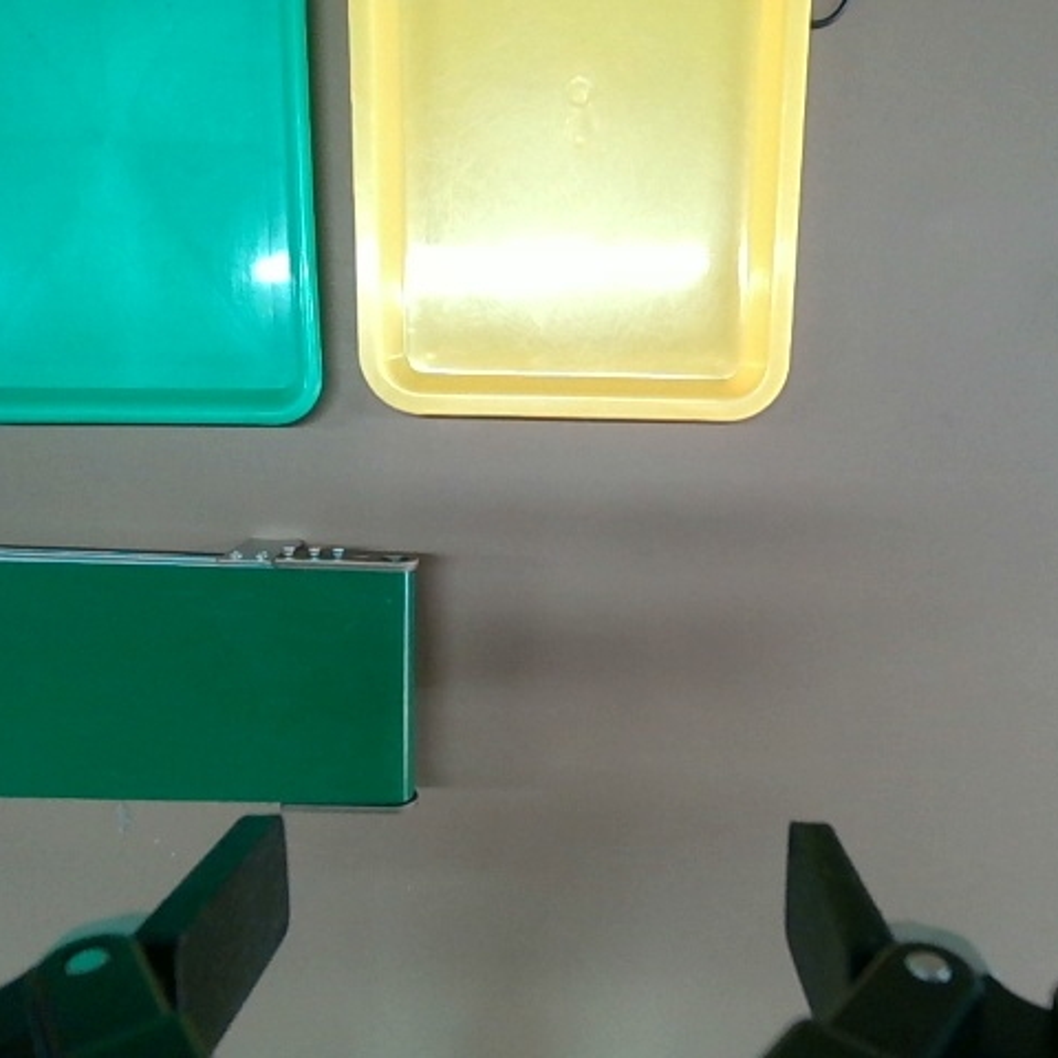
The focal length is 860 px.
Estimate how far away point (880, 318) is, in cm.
54.9
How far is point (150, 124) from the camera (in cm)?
51.2
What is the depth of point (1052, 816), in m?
0.616
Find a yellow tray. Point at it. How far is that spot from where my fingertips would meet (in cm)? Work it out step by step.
Where the fingertips would meet: pixel (544, 843), depth ≈ 16.4 cm
Yellow tray: pixel (578, 170), depth ≈ 52.7 cm
Forward = object depth - fingertip depth = 52.7 - 16.4 = 36.3 cm
Right of the fingertips ≈ -0.3 cm
Down from the fingertips ≈ -28.4 cm
Distance = sqrt(forward^2 + right^2 + down^2) = sqrt(36.3^2 + (-0.3)^2 + (-28.4)^2) = 46.1 cm
